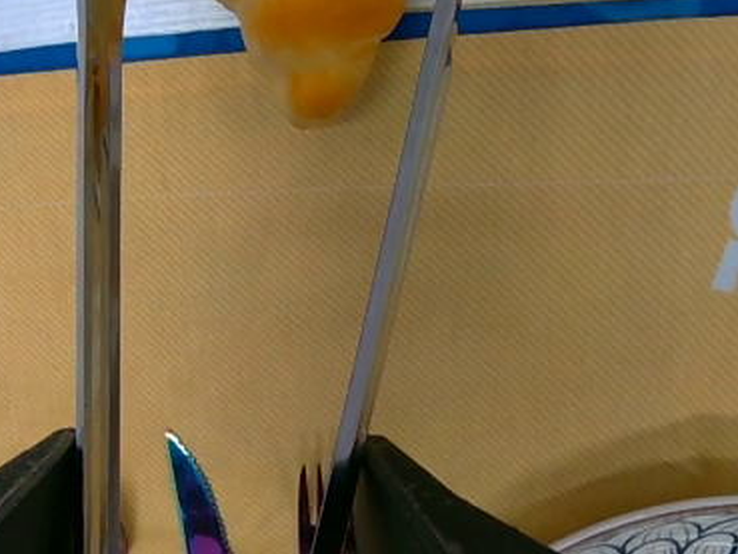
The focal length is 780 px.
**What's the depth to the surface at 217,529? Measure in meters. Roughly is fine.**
Roughly 0.28 meters.

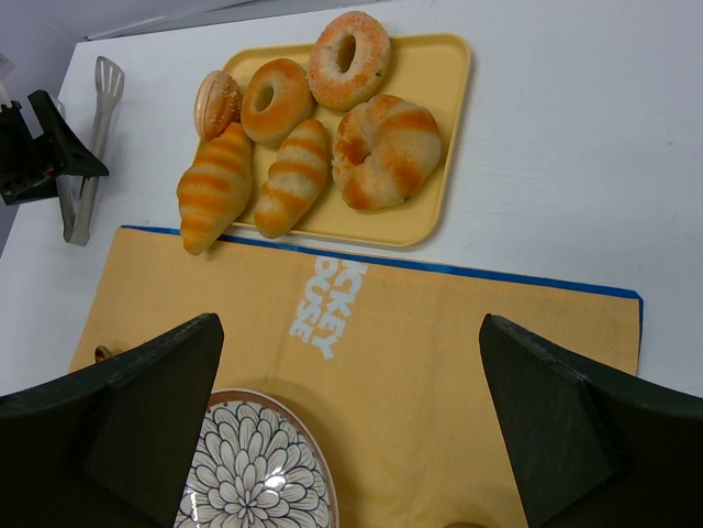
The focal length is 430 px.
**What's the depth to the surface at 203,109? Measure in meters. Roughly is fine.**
Roughly 0.48 meters.

